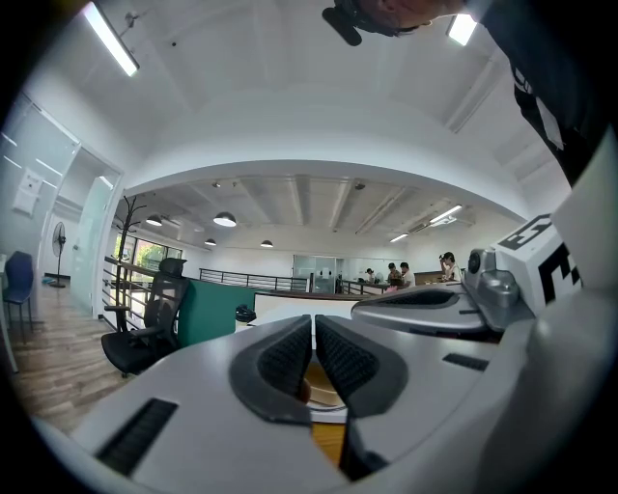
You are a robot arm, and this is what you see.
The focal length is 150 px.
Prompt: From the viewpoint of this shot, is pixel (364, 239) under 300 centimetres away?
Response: no

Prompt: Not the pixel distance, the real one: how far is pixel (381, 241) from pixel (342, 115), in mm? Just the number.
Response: 4743

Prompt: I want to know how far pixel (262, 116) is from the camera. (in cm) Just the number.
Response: 139.9

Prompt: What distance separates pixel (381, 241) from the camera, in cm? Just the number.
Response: 520.6

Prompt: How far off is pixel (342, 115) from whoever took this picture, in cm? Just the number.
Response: 135.3

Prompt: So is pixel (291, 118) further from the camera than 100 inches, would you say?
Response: no

